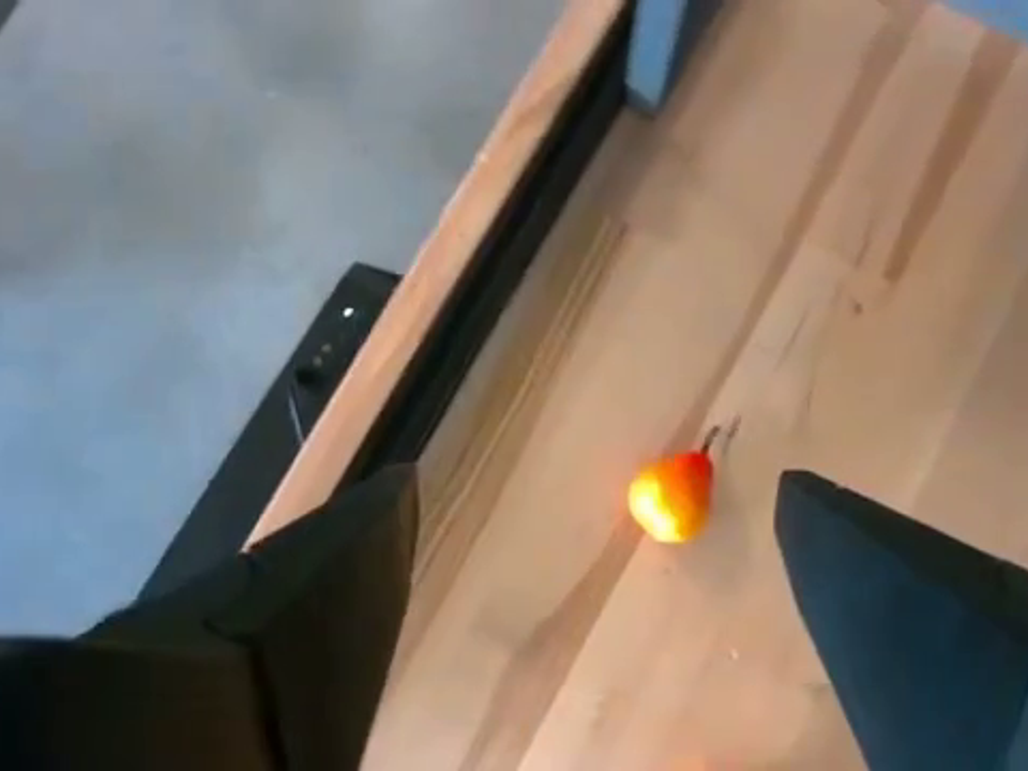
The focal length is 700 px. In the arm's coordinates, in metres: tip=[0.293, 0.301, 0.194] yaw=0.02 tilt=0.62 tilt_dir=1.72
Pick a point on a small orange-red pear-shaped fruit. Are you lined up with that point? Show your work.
Small orange-red pear-shaped fruit: pixel (669, 491)
Spot straight below the gripper: (606, 555)
Gap right in the picture ~ 0.023 m
Gap up in the picture ~ 0.022 m
Picture right, in the arm's axes = (cos(yaw), sin(yaw)) = (cos(0.02), sin(0.02)) = (1.000, 0.020)
Picture up, in the arm's axes = (-sin(yaw), cos(yaw)) = (-0.020, 1.000)
Move = gap right * picture right + gap up * picture up = 0.023 * (1.000, 0.020) + 0.022 * (-0.020, 1.000) = (0.023, 0.022) m
Target = tip + move = (0.293, 0.301) + (0.023, 0.022) = (0.316, 0.323) m
Length of the move = sqrt(0.023**2 + 0.022**2) = 0.032 m
Lined up (within 0.02 m)? 0.032 >= 0.02, so no
